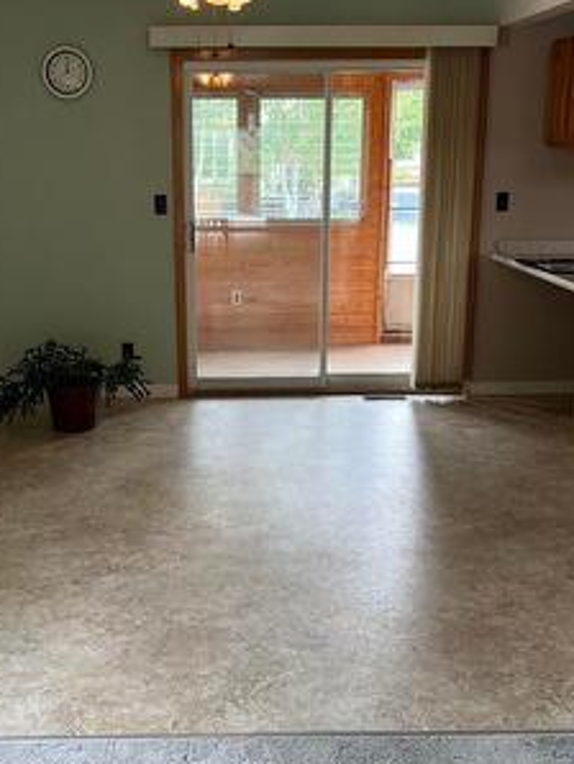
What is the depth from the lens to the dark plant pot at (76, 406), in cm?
510.5
